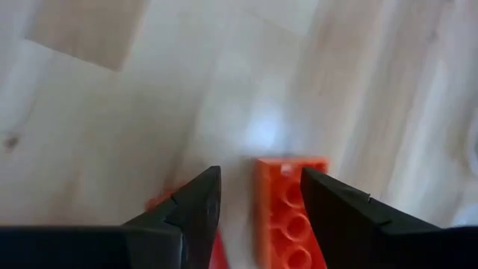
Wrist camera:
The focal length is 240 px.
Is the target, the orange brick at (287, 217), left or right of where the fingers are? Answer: Right.
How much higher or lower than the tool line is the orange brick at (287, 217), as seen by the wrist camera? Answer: Down 23 mm.
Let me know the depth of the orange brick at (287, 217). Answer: About 119 mm.
